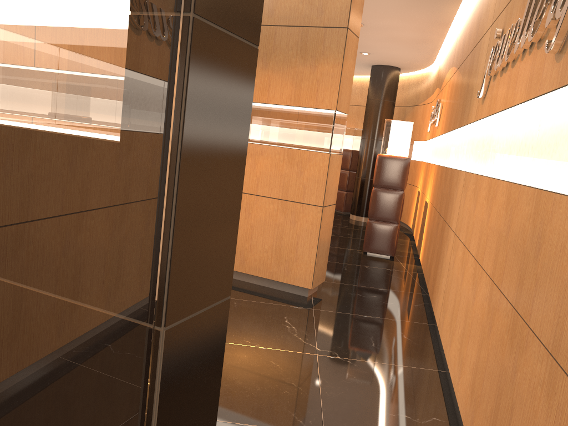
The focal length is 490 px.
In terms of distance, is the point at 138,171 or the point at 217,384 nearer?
the point at 138,171

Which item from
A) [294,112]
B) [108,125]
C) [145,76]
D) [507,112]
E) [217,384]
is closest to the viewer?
[108,125]

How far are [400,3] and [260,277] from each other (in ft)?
12.1

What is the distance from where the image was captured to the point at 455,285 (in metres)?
3.66

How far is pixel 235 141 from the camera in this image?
162cm

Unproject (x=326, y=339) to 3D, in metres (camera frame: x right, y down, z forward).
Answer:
(0.34, 1.01, 3.91)

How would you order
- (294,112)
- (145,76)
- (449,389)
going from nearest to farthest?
(145,76) < (449,389) < (294,112)

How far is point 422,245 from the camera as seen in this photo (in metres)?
6.89

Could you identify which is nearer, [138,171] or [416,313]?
[138,171]

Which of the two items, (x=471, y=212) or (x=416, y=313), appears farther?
(x=416, y=313)

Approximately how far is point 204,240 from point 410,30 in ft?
21.5

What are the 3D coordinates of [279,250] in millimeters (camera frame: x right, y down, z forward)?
(-48, 377, 4958)

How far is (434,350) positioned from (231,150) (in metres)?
3.04

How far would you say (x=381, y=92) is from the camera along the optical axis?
1027 cm

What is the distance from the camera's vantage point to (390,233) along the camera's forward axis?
23.6 feet

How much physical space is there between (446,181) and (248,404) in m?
3.37

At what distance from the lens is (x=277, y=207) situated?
493 cm

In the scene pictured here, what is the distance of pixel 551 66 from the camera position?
2101 millimetres

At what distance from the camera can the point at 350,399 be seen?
3026 millimetres

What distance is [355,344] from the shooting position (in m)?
3.90

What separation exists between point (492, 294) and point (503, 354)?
0.42 m

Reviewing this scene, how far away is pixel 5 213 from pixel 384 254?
6.77m

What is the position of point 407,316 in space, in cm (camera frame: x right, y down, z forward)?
(119, 99, 473)
